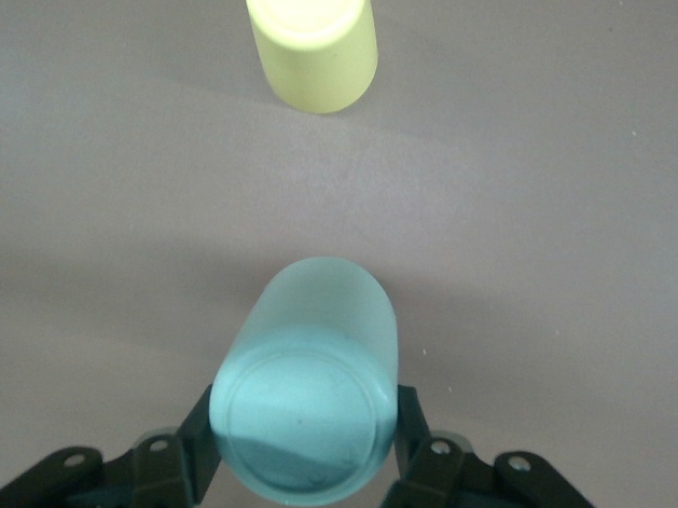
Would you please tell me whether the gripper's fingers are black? Yes, the gripper's fingers are black.
Depth reading at the surface at (421, 348) (centimetres)? Leave out the unit. 28.2
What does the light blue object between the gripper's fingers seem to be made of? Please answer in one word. Plastic
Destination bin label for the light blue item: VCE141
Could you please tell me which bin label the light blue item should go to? Bin VCE141
What's the distance to the slick pale green plastic cup at pixel (307, 378) from the camera position (centimetres)? Leave out the unit. 11.5
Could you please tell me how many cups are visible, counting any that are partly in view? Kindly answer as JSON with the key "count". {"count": 2}
Which object, the surface at (134, 304) or the surface at (342, 21), has more distance to the camera? surface at (134, 304)
